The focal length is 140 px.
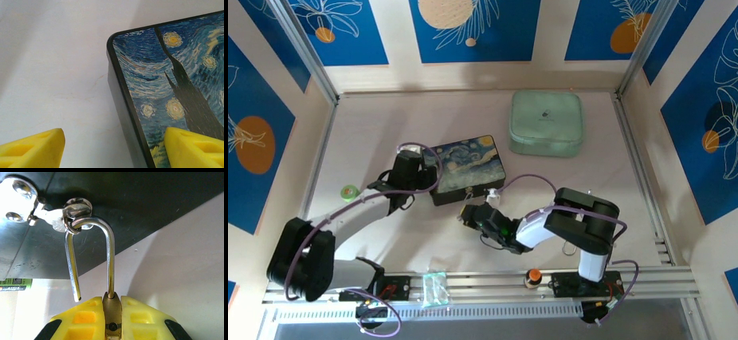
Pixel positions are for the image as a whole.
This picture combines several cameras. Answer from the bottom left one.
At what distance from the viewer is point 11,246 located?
8.8 cm

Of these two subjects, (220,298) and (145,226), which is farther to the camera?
(145,226)

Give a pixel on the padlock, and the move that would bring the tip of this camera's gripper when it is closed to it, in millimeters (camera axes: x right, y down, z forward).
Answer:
[112, 312], offset (-1, -3, -19)

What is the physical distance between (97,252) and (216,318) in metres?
0.082

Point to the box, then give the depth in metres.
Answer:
(147,203), 0.070 metres

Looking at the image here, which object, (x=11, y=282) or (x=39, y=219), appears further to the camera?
(x=11, y=282)

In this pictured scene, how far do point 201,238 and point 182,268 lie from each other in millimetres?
19

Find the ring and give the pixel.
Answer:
[66, 224]

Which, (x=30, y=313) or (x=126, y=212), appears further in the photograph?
(x=30, y=313)

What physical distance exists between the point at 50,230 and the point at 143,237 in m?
0.062

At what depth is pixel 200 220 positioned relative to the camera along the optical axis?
74 mm

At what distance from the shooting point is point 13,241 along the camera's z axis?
8.1 centimetres

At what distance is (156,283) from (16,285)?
1.153 feet

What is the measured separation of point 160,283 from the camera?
87 millimetres

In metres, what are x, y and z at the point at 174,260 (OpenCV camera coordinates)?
(0.038, 0.003, 0.082)

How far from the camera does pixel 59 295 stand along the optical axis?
0.674ft

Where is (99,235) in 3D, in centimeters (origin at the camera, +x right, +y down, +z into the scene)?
(-0.7, -1.3, 8.8)

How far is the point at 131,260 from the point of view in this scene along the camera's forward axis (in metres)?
0.108

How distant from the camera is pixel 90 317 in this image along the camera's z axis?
7.1cm

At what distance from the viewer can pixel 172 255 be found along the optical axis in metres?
0.084
